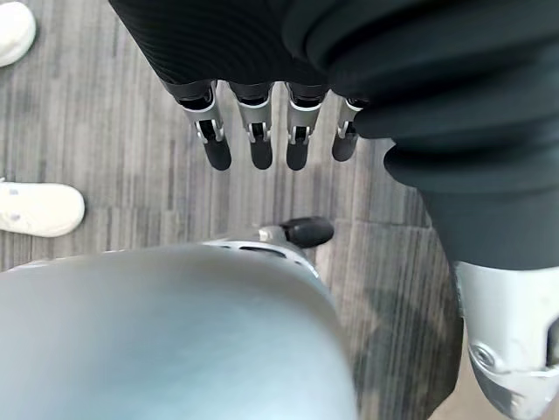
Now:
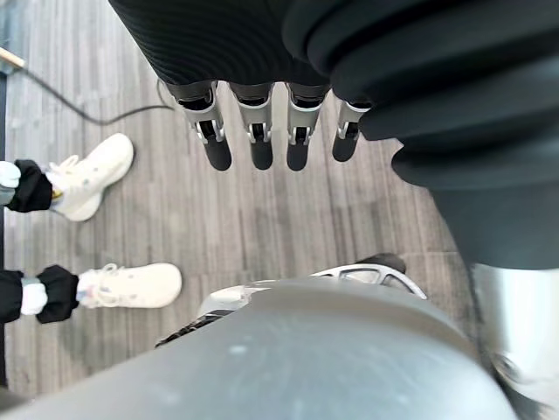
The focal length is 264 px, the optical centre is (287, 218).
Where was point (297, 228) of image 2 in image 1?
[236, 175]
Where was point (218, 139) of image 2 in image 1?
on the gripper
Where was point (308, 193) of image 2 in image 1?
hidden
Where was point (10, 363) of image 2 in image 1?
out of view
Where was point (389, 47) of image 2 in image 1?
on the gripper
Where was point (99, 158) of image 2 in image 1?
out of view
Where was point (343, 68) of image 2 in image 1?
on the gripper
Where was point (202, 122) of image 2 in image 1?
on the gripper
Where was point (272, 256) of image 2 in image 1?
[203, 200]
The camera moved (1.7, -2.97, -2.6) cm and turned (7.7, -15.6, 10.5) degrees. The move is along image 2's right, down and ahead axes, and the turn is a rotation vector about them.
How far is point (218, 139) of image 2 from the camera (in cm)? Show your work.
Same point in image 1: it moves with the camera, so can't triangulate
Estimated depth ≈ 15.1 cm
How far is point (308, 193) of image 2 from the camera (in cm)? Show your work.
Same point in image 1: hidden, so can't triangulate
Estimated depth ≈ 58.9 cm
